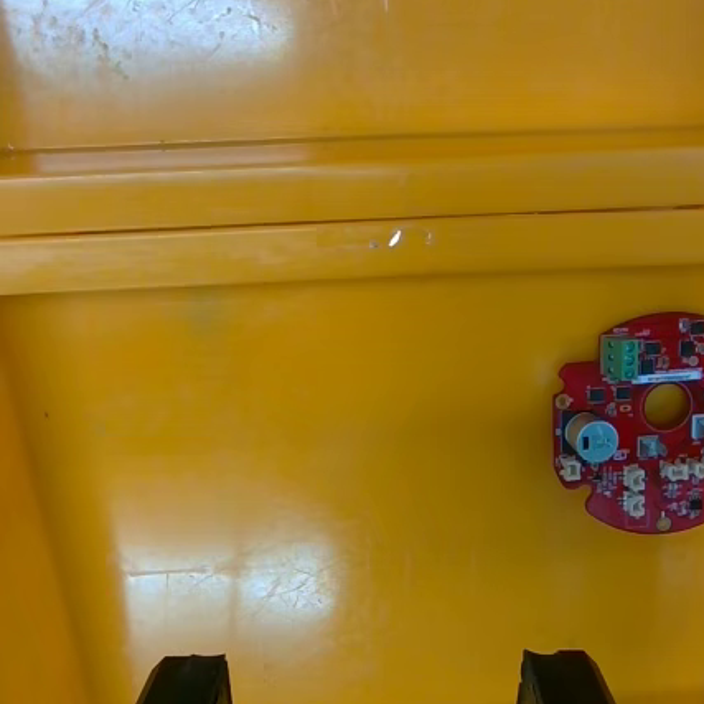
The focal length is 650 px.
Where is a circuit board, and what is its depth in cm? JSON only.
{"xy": [605, 426], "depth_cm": 23.9}
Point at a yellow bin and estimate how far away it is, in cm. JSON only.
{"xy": [297, 254], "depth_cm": 17.4}
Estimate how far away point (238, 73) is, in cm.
21.5
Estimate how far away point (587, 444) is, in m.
0.24
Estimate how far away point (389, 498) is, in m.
0.27
